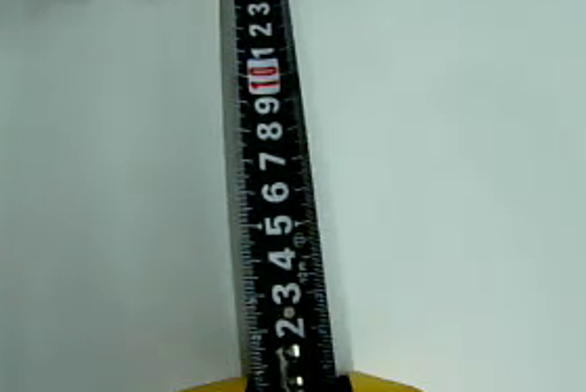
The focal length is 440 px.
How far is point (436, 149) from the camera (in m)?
0.15
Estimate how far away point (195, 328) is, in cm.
13.2
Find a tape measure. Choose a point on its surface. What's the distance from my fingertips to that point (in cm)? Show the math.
Where the fingertips would meet: at (311, 359), depth ≈ 12.5 cm
Tape measure: at (281, 284), depth ≈ 11.7 cm
Forward = object depth - fingertip depth = 11.7 - 12.5 = -0.8 cm
Right of the fingertips ≈ -0.9 cm
Down from the fingertips ≈ -2.7 cm
Distance = √(forward² + right² + down²) = √((-0.8)² + (-0.9)² + (-2.7)²) = 3.0 cm
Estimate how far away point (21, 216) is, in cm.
14.4
